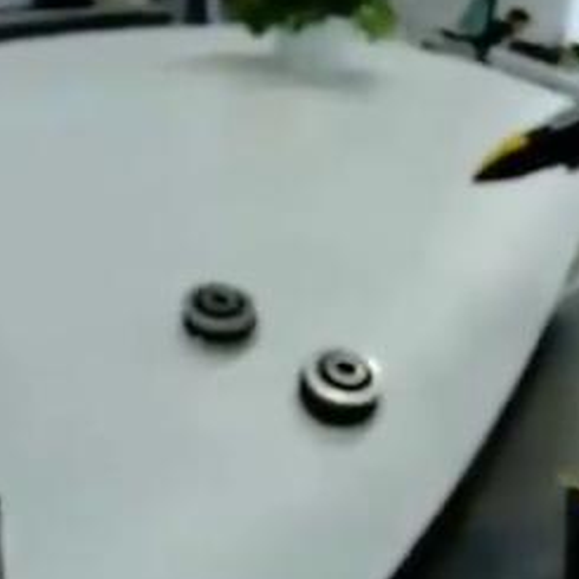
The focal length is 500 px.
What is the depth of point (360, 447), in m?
0.236
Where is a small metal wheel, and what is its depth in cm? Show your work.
Location: (341, 381)
Opposite edges: (298, 387), (379, 387)
Size in pixels = 379 − 298 = 81 px
Actual size ≈ 4.1 cm
Distance = focal length × actual size ÷ size in pixels = 500 × 4.1 ÷ 81 = 25.3 cm
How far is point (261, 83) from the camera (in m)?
0.828
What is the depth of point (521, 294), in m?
0.376
